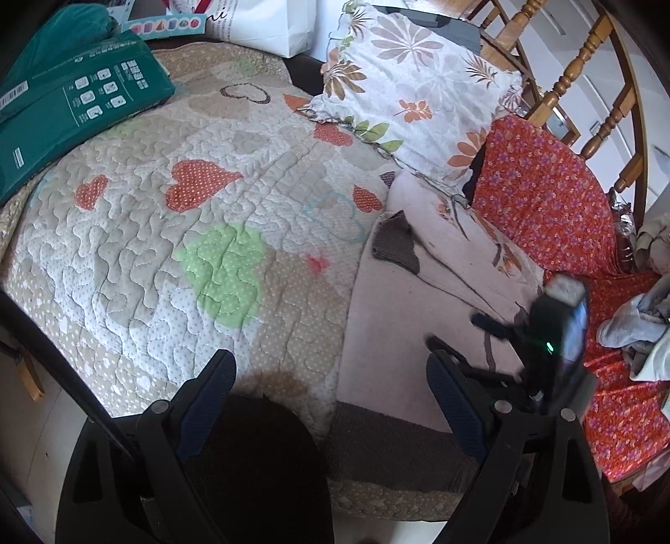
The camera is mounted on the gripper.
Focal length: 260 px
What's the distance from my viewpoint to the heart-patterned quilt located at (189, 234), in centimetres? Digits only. 20.6
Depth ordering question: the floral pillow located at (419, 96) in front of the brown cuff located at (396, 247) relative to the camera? no
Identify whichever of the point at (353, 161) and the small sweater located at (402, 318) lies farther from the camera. point at (353, 161)
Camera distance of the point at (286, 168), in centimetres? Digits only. 32.9
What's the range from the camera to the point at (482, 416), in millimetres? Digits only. 61
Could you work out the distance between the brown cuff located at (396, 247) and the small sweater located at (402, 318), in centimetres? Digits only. 9.7
